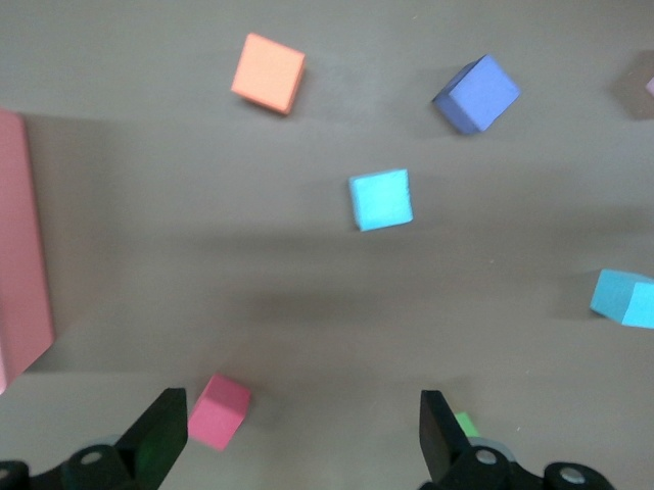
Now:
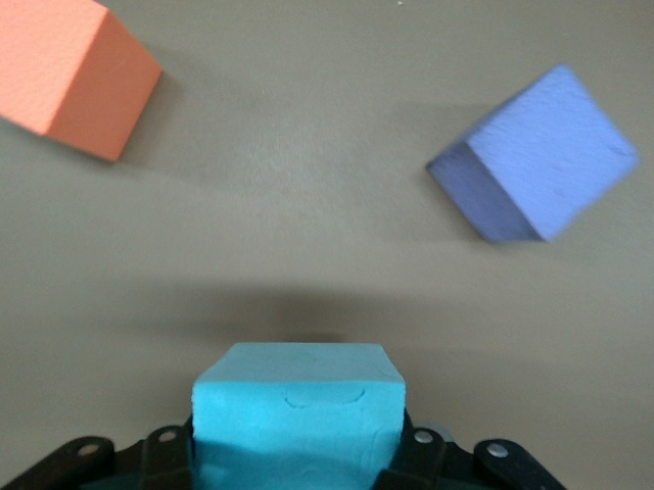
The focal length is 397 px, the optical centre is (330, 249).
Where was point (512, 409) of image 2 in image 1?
[477, 213]
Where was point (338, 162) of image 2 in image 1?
[390, 103]
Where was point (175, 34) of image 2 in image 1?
[308, 47]
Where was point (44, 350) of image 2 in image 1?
[266, 205]
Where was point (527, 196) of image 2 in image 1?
[474, 114]
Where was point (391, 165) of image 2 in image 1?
[415, 102]
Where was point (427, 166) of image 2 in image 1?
[432, 101]
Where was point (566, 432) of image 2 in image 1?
[503, 222]
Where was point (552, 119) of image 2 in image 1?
[483, 80]
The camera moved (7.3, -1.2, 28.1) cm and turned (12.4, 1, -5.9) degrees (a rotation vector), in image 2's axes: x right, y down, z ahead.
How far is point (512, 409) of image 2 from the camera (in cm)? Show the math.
Match in image 1: (477, 213)
Lens distortion: small
Without the rotation = (477, 213) rotated by (-12.4, -1, 5.9) degrees = (469, 314)
Disparity in y = 314 - 409 = -95 px
Pixels from centre = 314 - 249 = 65 px
Depth = (focal length * move down - pixels from centre * move ahead) / disparity = (397 * (-1.2) - 65 * 28.1) / (-95) = (-476.4 - 1826.5) / (-95) = -2302.9 / (-95) = 24.2 cm
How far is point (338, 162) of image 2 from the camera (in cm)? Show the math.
Match in image 1: (390, 103)
Lens distortion: small
Without the rotation = (390, 103) rotated by (-12.4, -1, 5.9) degrees = (390, 201)
Disparity in x = 390 - 338 = 52 px
Pixels from centre = 390 - 330 = 60 px
Depth = (focal length * move right - pixels from centre * move ahead) / disparity = (397 * 7.3 - 60 * 28.1) / 52 = (2898.1 - 1686) / 52 = 1212.1 / 52 = 23.3 cm
